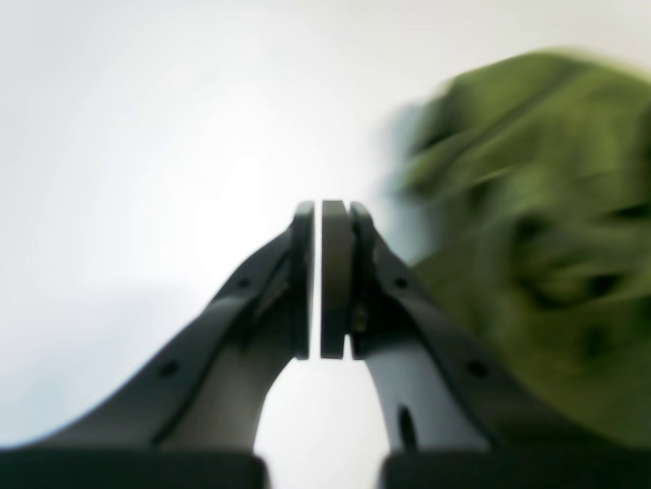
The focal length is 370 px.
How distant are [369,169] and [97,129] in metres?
0.17

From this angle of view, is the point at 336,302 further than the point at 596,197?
No

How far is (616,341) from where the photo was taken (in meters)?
0.20

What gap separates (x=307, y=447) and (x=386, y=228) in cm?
13.3

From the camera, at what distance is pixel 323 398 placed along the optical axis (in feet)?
0.68

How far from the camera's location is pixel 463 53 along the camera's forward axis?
24.8 centimetres

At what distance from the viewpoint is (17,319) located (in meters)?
0.20

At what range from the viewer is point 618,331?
0.20 m

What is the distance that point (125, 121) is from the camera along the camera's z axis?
0.730ft

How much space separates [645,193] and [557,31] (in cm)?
13.8

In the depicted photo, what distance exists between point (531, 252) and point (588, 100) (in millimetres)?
86

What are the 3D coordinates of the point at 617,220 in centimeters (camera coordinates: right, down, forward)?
(15.3, -1.3, 19.0)

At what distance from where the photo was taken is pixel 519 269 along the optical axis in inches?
7.78

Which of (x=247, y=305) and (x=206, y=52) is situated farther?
(x=206, y=52)

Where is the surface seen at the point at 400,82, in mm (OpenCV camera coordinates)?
(49, -106, 242)

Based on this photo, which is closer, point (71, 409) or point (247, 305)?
point (247, 305)

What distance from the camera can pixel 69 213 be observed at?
0.685 ft

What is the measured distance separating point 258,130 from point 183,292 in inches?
4.22

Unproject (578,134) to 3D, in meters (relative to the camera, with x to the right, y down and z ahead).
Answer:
(0.132, -0.058, 0.191)

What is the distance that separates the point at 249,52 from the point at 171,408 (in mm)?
237

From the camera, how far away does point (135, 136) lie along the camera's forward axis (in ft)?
0.73
